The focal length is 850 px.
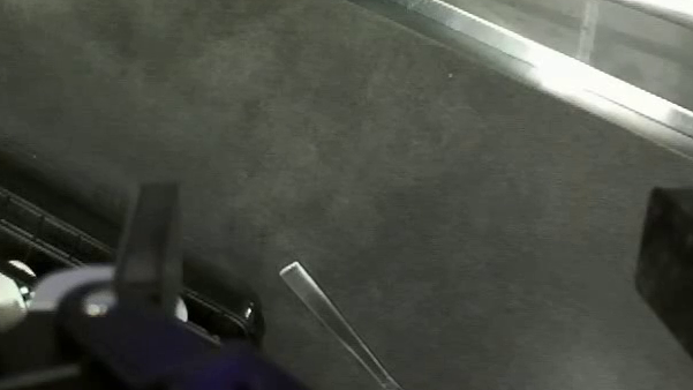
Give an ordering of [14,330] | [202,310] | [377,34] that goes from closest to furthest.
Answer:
1. [14,330]
2. [377,34]
3. [202,310]

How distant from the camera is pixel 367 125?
533 mm

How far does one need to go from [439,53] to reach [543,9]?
0.294 feet

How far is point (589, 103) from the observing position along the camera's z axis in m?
0.51

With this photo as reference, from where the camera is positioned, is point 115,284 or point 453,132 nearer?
point 115,284

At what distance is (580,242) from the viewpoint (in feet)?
1.79

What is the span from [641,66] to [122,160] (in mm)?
343

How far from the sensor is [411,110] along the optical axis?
524 mm

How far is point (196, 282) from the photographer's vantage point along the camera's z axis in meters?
0.58

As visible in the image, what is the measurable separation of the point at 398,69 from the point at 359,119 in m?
0.04

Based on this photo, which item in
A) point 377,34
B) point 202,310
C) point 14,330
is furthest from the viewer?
point 202,310

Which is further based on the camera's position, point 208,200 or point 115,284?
point 208,200

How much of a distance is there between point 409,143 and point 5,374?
1.442 feet

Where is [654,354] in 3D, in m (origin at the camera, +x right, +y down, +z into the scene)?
(0.195, 0.101, 0.575)

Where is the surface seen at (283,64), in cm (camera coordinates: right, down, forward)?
(-4.0, -8.2, 52.3)

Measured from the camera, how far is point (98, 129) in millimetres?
566

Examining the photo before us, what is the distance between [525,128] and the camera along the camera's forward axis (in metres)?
0.52

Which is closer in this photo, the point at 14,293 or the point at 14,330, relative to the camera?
the point at 14,330

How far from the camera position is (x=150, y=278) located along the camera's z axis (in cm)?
12.2

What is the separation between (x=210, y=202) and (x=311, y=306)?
0.336 feet

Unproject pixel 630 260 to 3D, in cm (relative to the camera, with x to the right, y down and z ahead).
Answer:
(17.3, 3.9, 54.7)

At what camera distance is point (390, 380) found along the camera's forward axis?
0.62m

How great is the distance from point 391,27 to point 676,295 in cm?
36.6
